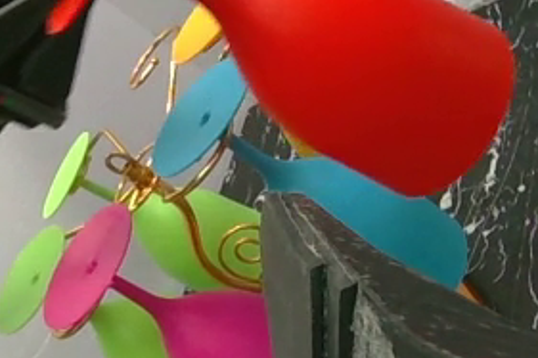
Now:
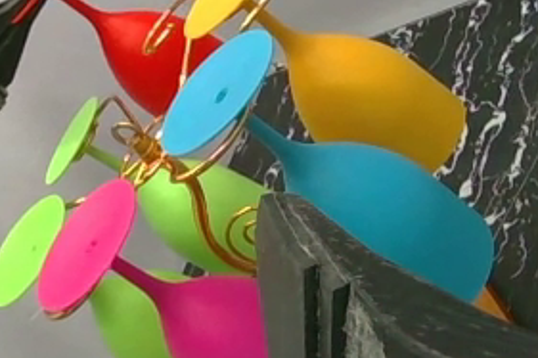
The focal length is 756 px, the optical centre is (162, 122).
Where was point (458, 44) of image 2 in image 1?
hidden
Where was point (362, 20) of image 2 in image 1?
hidden
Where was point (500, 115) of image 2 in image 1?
hidden
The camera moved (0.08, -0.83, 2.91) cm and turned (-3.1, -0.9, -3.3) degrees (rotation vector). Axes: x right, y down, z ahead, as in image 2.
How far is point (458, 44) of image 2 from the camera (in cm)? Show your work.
In image 1: hidden, so can't triangulate
Depth by eye ≈ 80.8 cm
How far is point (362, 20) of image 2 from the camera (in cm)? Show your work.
In image 1: hidden, so can't triangulate
Depth by eye ≈ 98.0 cm
